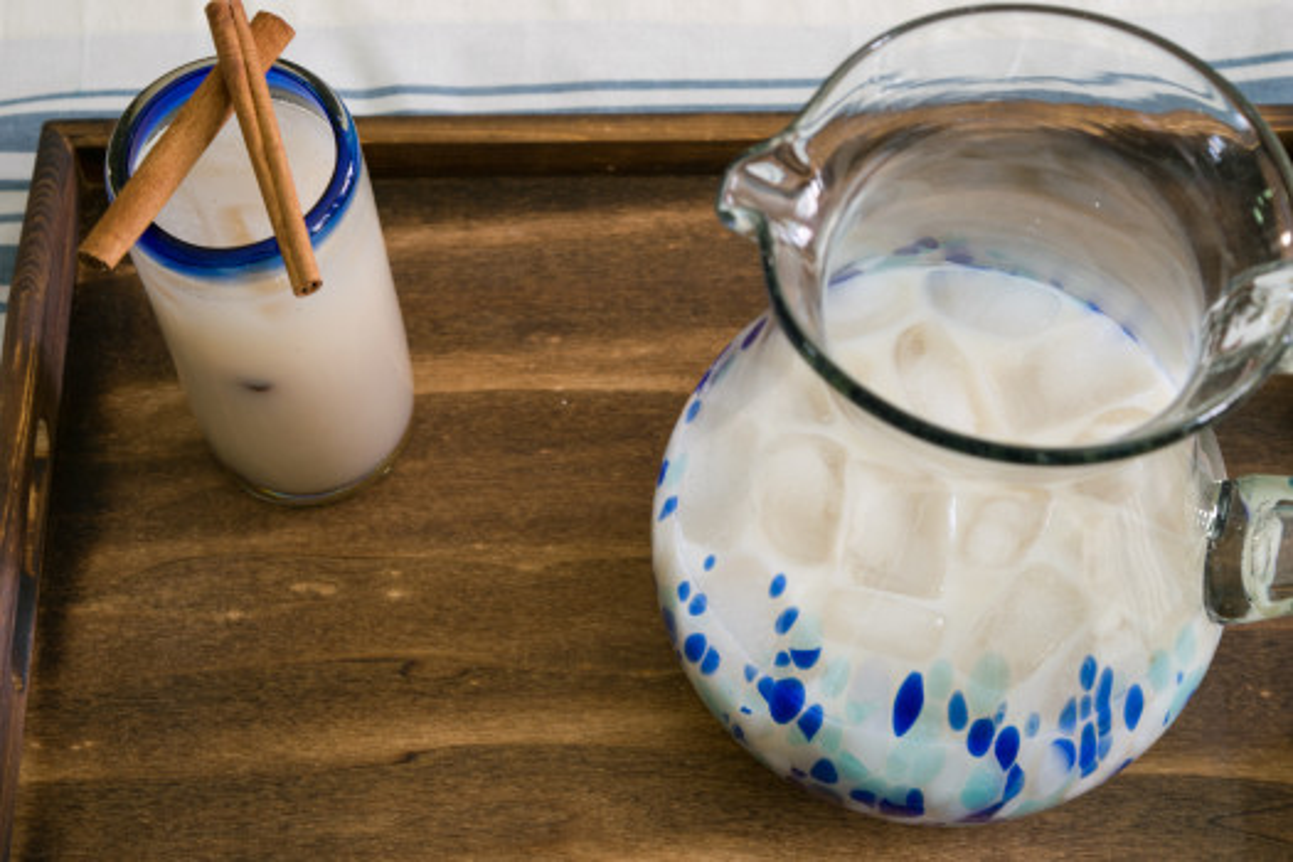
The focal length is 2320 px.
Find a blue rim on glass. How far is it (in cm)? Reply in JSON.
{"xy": [166, 109], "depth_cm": 65.0}
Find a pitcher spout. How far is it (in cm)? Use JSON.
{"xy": [772, 195], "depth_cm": 56.7}
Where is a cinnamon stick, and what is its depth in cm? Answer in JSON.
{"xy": [173, 156], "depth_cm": 61.9}
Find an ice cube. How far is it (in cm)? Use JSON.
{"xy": [1077, 378], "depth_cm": 60.4}
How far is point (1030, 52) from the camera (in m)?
0.60
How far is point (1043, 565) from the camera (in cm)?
57.4
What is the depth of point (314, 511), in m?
0.71
